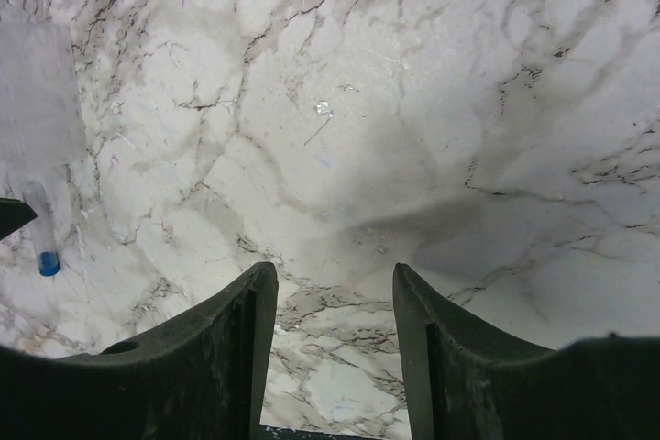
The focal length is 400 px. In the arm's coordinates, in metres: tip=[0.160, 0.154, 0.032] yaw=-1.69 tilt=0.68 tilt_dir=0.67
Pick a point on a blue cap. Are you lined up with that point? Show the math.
Blue cap: at (47, 258)
Spot straight below the gripper: (361, 249)
Gap right in the image: about -0.285 m
Gap up in the image: about -0.075 m
Image right, in the arm's axes = (cos(yaw), sin(yaw)) = (cos(-1.69), sin(-1.69)) = (-0.119, -0.993)
Image up, in the arm's axes = (-sin(yaw), cos(yaw)) = (0.993, -0.119)
Move = gap right * image right + gap up * image up = -0.285 * (-0.119, -0.993) + (-0.075) * (0.993, -0.119) = (-0.041, 0.292) m
Goal = tip + move = (0.160, 0.154) + (-0.041, 0.292) = (0.119, 0.446) m
Distance to move = sqrt((-0.041)^2 + 0.292^2) = 0.295 m
Lined up (within 0.02 m)? 0.295 >= 0.02, so no
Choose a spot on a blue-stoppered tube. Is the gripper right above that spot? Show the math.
Blue-stoppered tube: at (41, 226)
Spot straight below the gripper: (361, 249)
Gap right in the image: about -0.287 m
Gap up in the image: about -0.049 m, ignoring height (the point only appears above the landing spot because of the viewpoint)
Image right, in the arm's axes = (cos(yaw), sin(yaw)) = (cos(-1.69), sin(-1.69)) = (-0.119, -0.993)
Image up, in the arm's axes = (-sin(yaw), cos(yaw)) = (0.993, -0.119)
Move = gap right * image right + gap up * image up = -0.287 * (-0.119, -0.993) + (-0.049) * (0.993, -0.119) = (-0.015, 0.291) m
Goal = tip + move = (0.160, 0.154) + (-0.015, 0.291) = (0.145, 0.445) m
Distance to move = sqrt((-0.015)^2 + 0.291^2) = 0.291 m
Lined up (within 0.02 m)? 0.291 >= 0.02, so no
